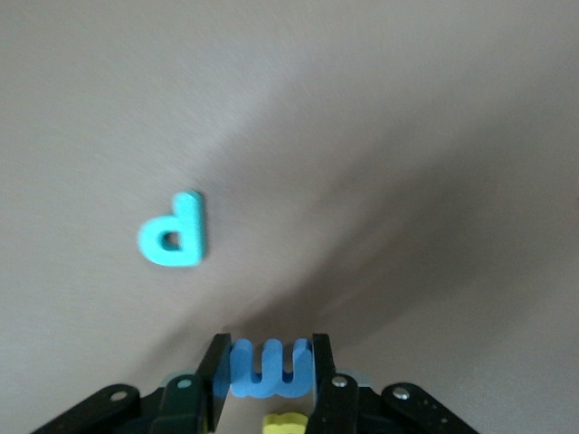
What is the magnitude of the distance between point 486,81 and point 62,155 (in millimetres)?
184

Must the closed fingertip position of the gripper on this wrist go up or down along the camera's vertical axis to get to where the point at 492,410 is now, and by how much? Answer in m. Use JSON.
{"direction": "down", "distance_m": 0.032}

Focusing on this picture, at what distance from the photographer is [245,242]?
157mm

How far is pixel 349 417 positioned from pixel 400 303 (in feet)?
0.263

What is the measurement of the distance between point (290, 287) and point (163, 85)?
10.4cm

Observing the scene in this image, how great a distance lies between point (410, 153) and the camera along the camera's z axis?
0.496ft

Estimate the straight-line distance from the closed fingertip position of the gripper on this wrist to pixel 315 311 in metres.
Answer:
0.029

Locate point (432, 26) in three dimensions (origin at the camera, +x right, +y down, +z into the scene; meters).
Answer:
(0.058, -0.080, 0.143)

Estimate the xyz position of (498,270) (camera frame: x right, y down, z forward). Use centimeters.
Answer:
(9.5, 2.3, 16.0)

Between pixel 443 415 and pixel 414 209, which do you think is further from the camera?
pixel 414 209

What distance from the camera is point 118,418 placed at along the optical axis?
0.101 m

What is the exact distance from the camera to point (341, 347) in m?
0.166

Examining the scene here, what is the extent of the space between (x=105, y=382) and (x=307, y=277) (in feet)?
0.364

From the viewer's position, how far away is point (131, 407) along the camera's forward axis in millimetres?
105

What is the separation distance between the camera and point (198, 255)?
0.150 meters

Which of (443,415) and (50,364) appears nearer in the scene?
(443,415)

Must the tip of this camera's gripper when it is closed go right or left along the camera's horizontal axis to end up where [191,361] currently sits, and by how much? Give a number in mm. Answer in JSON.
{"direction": "left", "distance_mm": 38}

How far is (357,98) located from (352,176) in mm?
33

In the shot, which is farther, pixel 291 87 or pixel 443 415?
pixel 291 87

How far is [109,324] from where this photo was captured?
16.3 centimetres

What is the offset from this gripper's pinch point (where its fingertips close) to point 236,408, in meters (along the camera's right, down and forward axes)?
(-0.017, 0.030, 0.007)

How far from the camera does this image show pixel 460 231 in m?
0.157

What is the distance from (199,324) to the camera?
16.4cm

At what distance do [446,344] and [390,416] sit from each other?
0.077 m

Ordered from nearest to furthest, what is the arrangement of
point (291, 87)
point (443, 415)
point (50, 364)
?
1. point (443, 415)
2. point (291, 87)
3. point (50, 364)

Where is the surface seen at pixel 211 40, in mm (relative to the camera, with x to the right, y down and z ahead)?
(-33, -74, 143)

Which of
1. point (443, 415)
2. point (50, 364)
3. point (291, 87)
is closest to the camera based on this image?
point (443, 415)
